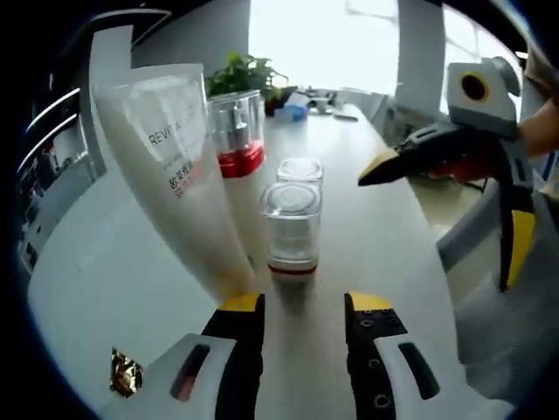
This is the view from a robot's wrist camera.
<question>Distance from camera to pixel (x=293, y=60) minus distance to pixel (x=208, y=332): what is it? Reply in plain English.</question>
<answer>Pixel (x=293, y=60) is more remote from the camera than pixel (x=208, y=332) by 1.473 m.</answer>
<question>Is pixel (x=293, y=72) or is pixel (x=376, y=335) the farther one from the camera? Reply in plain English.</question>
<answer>Of the pair pixel (x=293, y=72) and pixel (x=376, y=335), the one farther out is pixel (x=293, y=72).</answer>
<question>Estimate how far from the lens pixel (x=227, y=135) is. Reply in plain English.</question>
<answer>Along the camera's viewing axis, pixel (x=227, y=135) is 0.096 m out.</answer>
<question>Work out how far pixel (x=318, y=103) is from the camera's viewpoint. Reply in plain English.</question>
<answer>Seen from the camera, pixel (x=318, y=103) lies at a depth of 0.950 m.</answer>
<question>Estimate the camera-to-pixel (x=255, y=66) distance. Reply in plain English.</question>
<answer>From where the picture was taken, pixel (x=255, y=66) is about 0.629 m away.</answer>
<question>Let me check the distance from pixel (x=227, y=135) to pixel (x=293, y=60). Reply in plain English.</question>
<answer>The estimated distance from pixel (x=293, y=60) to pixel (x=227, y=135) is 2.212 m.</answer>
